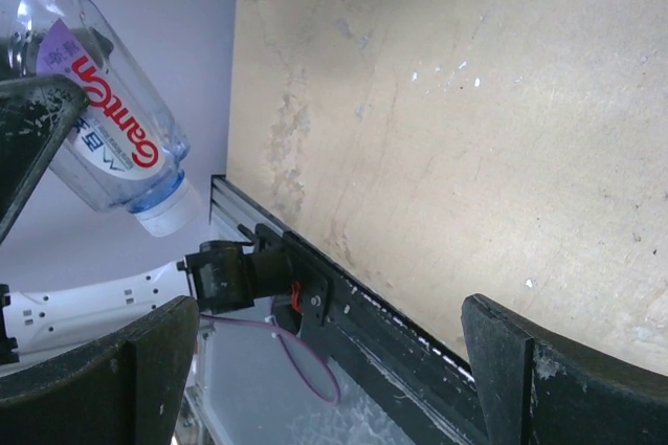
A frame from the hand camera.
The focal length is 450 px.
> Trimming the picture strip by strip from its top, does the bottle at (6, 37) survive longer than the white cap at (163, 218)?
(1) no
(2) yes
(1) no
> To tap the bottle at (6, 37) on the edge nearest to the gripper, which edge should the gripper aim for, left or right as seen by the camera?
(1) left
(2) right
(2) right
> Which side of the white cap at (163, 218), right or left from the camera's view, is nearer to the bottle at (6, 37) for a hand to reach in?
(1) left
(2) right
(1) left
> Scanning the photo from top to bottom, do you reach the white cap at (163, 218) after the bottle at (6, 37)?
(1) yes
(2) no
(1) yes
